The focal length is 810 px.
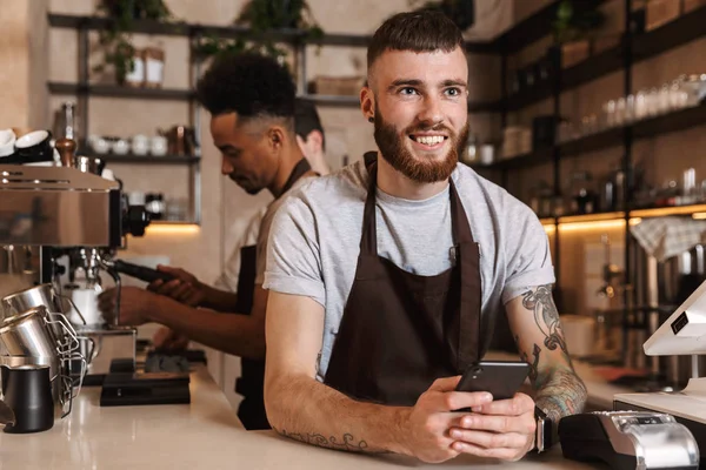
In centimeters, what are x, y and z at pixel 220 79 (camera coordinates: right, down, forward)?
(-42, -49, 258)

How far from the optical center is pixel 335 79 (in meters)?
5.63

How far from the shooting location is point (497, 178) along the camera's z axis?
6039 mm

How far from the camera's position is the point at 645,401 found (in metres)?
1.26

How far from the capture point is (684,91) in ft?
11.8

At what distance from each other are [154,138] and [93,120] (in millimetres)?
455

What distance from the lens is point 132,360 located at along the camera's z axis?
2143 millimetres

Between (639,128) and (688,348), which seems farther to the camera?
(639,128)

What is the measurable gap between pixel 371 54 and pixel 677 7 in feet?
8.64

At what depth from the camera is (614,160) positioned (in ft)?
15.2

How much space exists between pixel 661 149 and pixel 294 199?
3083mm

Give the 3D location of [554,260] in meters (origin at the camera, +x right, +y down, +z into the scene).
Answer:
(1.29, 0.16, 5.20)

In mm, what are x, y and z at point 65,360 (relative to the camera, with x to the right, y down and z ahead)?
(-583, 254, 1647)

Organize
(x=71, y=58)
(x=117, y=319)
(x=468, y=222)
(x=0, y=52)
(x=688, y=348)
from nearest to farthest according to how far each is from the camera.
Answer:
(x=688, y=348)
(x=468, y=222)
(x=117, y=319)
(x=0, y=52)
(x=71, y=58)

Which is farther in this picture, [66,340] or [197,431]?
[66,340]

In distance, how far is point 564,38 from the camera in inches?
191

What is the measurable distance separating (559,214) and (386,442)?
152 inches

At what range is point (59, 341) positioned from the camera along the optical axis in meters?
1.67

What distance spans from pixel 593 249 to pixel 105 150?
3095 millimetres

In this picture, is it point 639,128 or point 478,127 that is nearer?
point 639,128

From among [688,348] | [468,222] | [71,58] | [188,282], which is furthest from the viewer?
[71,58]

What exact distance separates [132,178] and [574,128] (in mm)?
2873

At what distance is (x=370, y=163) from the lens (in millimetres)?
1747
